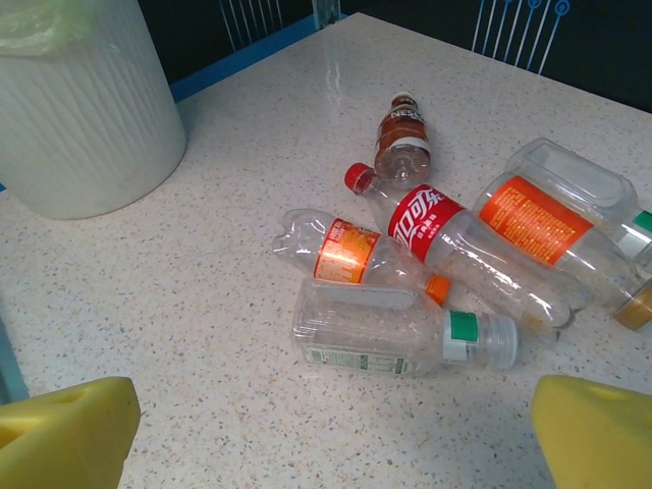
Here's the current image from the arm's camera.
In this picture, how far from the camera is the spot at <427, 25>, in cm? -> I'd say 64.9 centimeters.
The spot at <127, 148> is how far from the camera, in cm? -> The camera is 43.0 centimeters from the spot at <127, 148>.
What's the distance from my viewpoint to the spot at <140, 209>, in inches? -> It's about 18.4 inches away.
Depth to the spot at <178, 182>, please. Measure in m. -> I'd say 0.489 meters.
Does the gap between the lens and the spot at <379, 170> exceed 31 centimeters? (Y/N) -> Y
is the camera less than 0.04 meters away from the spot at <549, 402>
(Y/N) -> N
